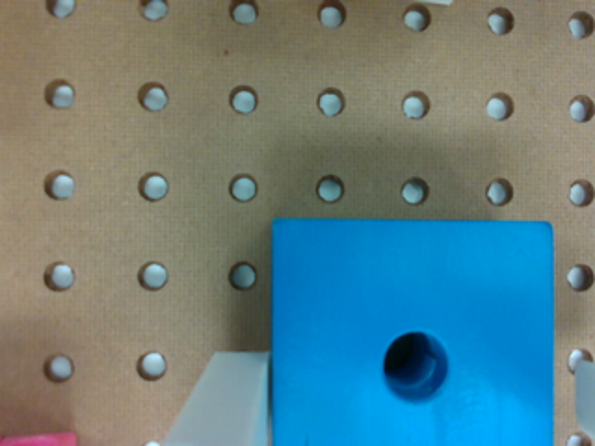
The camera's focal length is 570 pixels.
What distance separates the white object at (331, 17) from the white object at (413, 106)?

about 1.4in

